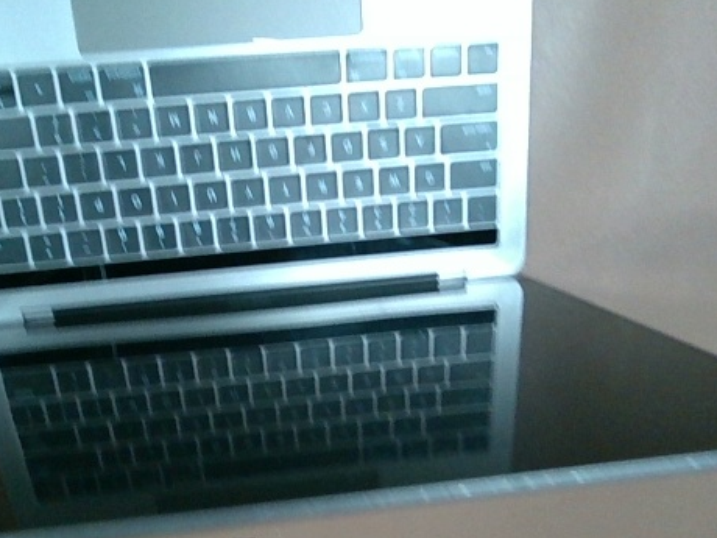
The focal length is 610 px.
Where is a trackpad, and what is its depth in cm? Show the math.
Location: (136, 7)
Endpoints: (74, 10), (359, 10)
Span in pixels = 359 - 74 = 285 px
Physical span ~ 13.2 cm
Depth = focal length * physical span / span in pixels = 610 * 13.2 / 285 = 28.3 cm
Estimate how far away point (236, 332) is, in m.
0.28
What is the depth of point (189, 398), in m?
0.21
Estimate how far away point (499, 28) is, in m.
0.29
